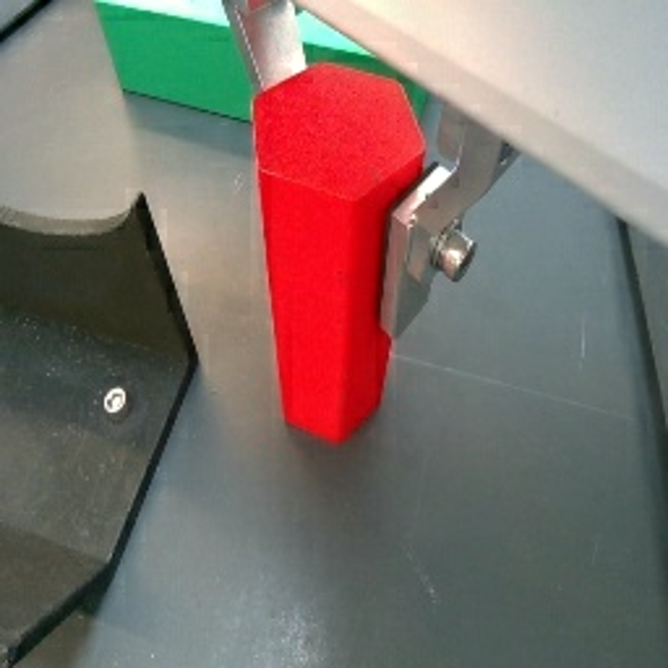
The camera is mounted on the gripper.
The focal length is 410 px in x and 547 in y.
> Which has more distance from the camera: the point at (418, 452) or the point at (512, 66)? Answer in a sentence.
The point at (418, 452) is the more distant one.
> Please tell me the depth of the point at (457, 455) as seen from the camera. Tell me briefly.
Somewhere near 175 mm.
> How far back from the point at (317, 387) is the point at (507, 277) along the optical axis? Tell me briefly.
Approximately 62 mm.
